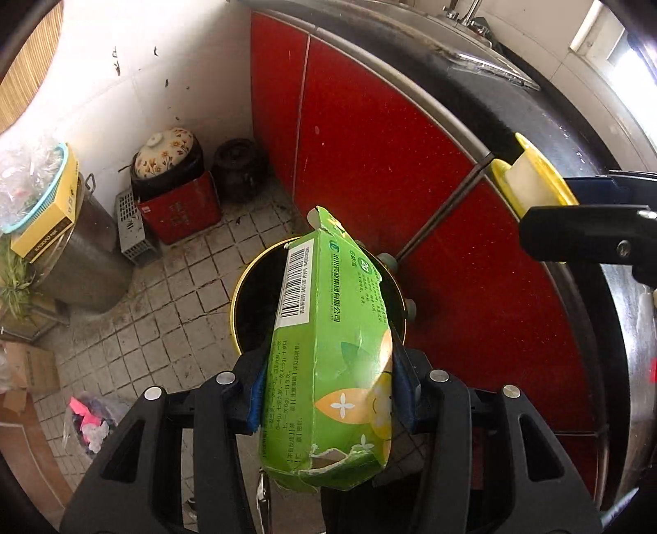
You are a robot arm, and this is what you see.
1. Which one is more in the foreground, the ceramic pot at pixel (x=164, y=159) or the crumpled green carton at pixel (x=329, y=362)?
the crumpled green carton
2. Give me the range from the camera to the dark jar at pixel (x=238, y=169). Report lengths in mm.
777 millimetres
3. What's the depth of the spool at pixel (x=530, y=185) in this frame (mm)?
60 millimetres
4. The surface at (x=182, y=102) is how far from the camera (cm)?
60.3 centimetres
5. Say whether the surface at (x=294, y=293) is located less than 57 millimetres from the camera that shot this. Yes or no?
no
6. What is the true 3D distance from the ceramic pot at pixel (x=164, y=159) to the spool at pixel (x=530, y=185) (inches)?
32.2 inches
